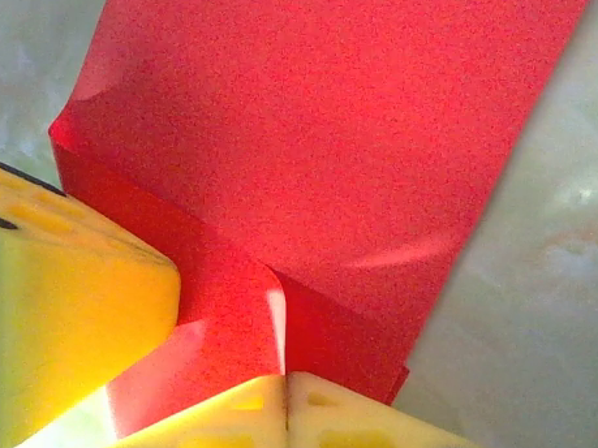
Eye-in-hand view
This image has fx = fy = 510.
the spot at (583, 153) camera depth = 3.1 in.
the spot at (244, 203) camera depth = 4.0 in.
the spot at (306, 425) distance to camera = 2.9 in.
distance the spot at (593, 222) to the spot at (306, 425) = 2.1 in.
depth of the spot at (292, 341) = 3.8 in.
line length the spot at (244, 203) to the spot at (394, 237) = 1.2 in.
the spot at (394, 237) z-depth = 3.6 in.
